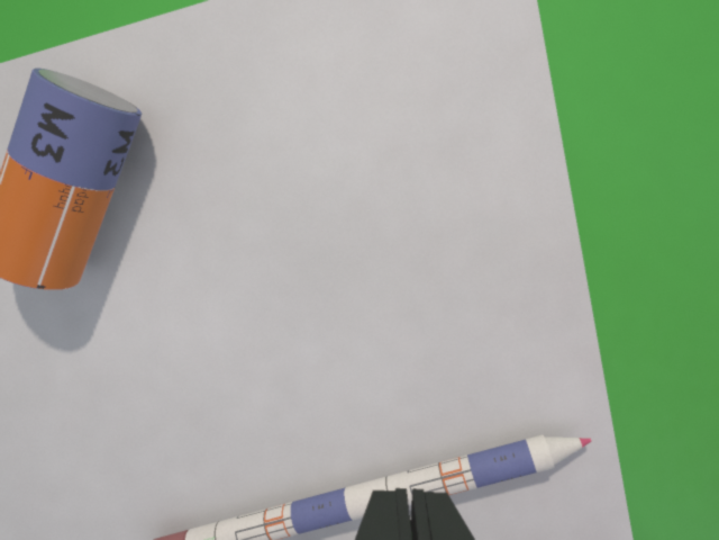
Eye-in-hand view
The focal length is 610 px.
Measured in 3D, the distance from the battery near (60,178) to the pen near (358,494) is 12 centimeters.
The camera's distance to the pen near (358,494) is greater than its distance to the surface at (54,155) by 3 centimeters.
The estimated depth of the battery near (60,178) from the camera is 14 centimeters.
